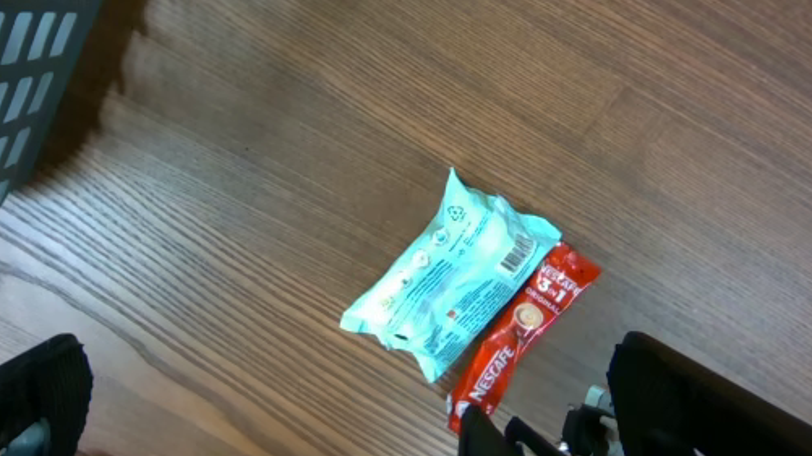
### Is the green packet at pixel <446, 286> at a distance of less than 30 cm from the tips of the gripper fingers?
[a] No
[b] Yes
b

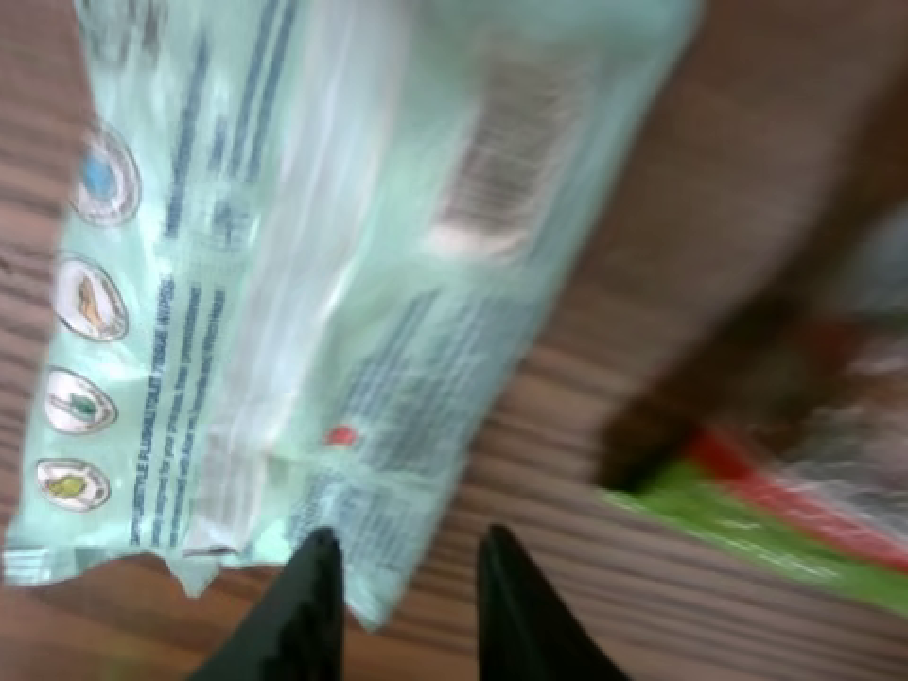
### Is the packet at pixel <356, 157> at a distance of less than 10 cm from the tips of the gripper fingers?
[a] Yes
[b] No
a

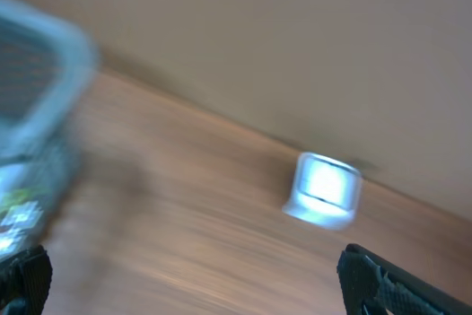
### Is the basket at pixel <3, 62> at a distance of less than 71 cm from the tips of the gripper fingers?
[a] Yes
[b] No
a

